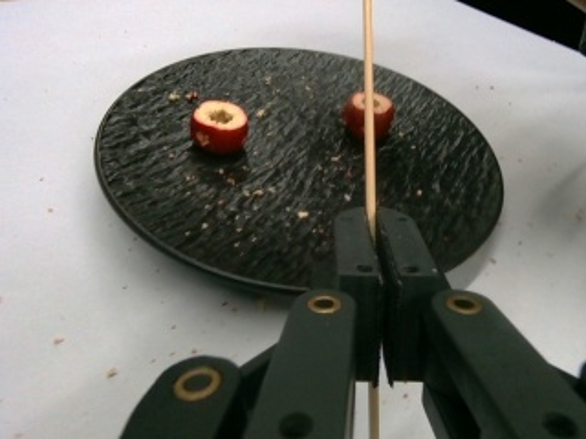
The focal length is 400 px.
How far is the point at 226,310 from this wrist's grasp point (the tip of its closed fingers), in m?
0.073

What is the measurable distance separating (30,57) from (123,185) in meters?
0.183

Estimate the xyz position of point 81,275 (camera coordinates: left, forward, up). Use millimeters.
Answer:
(84, 168, -23)

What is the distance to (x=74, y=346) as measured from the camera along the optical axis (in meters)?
0.147

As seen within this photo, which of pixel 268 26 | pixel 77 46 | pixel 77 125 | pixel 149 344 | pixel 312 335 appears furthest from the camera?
pixel 268 26

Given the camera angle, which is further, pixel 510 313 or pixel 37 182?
pixel 37 182

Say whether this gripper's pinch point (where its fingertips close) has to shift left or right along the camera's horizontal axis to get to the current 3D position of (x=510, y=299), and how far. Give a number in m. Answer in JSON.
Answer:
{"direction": "right", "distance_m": 0.079}

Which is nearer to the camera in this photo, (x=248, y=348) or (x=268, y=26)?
(x=248, y=348)

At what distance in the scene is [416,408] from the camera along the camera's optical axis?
5.40 inches

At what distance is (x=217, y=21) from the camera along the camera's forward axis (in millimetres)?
365

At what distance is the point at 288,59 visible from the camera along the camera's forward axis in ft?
0.920

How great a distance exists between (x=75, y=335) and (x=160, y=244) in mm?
44

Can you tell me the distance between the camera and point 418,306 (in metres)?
0.075

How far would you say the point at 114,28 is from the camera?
332mm

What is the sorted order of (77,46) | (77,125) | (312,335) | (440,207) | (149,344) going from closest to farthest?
(312,335), (149,344), (440,207), (77,125), (77,46)

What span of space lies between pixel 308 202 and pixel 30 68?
21.8 centimetres

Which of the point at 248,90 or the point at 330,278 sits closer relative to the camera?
the point at 330,278

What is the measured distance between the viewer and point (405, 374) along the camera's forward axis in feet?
0.256

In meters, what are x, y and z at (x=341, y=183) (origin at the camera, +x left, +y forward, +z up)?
(-0.026, 0.207, 0.019)

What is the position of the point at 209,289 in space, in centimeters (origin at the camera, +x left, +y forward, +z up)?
(3.4, 16.7, -2.9)

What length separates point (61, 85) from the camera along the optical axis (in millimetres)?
267

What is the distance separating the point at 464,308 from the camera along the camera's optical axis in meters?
0.069

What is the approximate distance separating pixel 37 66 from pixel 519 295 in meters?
0.325

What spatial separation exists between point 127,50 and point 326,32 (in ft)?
0.585

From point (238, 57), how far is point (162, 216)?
0.501 ft

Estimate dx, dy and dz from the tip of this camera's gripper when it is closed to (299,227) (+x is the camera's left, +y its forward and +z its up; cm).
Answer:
(1.7, 6.8, 0.4)

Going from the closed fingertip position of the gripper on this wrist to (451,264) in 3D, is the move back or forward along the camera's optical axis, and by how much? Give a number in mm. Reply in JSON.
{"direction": "forward", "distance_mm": 45}
